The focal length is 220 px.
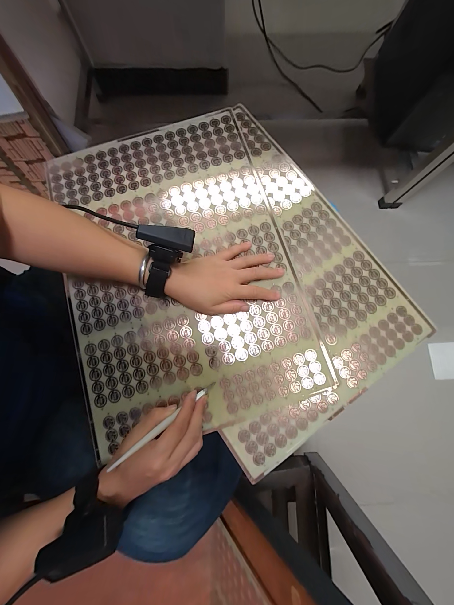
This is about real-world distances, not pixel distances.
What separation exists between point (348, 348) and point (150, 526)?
36.4cm

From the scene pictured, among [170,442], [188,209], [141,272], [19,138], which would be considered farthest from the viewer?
[19,138]

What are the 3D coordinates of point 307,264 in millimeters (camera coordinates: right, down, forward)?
(132, -62, 356)

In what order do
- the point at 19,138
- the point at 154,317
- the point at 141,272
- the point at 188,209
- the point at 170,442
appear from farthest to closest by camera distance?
1. the point at 19,138
2. the point at 188,209
3. the point at 154,317
4. the point at 141,272
5. the point at 170,442

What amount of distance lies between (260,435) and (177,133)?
0.523 m

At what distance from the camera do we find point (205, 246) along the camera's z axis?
1.177 feet

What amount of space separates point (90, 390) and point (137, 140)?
0.428 meters

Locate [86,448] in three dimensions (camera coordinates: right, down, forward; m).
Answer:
(-0.225, 0.233, 0.348)

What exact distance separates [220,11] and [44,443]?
1121 mm

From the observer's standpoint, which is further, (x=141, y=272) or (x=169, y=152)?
(x=169, y=152)

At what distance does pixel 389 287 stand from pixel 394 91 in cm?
106.6

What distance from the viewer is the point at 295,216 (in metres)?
0.371

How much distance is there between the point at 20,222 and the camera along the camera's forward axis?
242 mm

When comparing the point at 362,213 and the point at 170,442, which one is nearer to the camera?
the point at 170,442

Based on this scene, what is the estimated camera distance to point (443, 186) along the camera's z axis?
2.825ft

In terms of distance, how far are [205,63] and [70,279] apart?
3.532 feet

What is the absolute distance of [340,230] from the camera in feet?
1.206

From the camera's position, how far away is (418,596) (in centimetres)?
24.8

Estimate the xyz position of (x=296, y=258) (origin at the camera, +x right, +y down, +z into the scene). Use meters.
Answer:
(0.113, -0.072, 0.356)

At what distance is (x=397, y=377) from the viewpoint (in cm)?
148.5

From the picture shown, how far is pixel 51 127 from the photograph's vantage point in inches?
17.65

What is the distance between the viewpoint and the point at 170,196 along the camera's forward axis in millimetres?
374

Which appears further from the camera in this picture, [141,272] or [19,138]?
[19,138]
